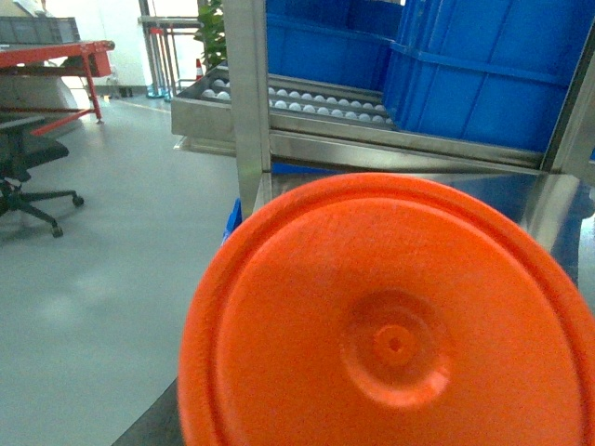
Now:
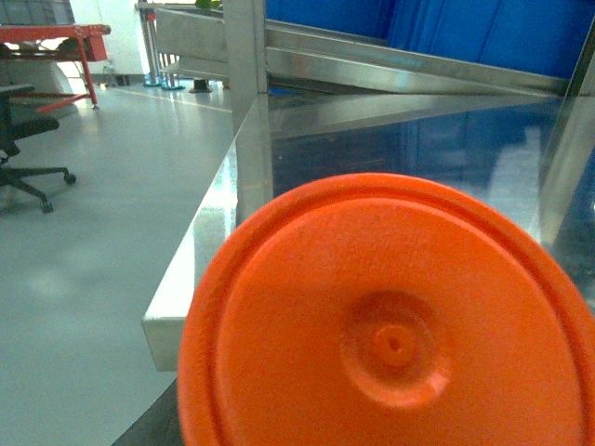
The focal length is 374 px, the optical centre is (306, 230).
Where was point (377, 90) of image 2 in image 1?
[370, 168]
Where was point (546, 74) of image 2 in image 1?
[523, 148]
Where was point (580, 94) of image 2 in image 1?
[553, 169]
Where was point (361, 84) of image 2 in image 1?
[355, 162]
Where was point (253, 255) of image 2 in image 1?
moved
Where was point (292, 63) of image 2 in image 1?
[293, 145]
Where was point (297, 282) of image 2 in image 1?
moved
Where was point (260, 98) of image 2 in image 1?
[264, 177]
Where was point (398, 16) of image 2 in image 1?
[391, 81]
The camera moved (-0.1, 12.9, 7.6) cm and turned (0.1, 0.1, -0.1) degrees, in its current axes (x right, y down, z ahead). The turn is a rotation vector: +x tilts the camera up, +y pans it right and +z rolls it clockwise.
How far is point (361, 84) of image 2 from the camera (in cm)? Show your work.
In image 1: (355, 162)
Lens distortion: small
With the camera's turn undone = (355, 162) rotated by (-0.1, -0.1, 0.1) degrees = (354, 163)
Parallax in y = 163 - 84 = 79 px
Pixels from centre = 163 - 230 = -67 px
Depth = (focal length * move down - pixels from centre * move ahead) / parallax = (374 * 12.9 - (-67) * 7.6) / 79 = (4824.6 - (-509.2)) / 79 = 5333.8 / 79 = 67.5 cm
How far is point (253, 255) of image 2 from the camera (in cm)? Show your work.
In image 1: it moved, so can't triangulate
Depth: about 7.2 cm
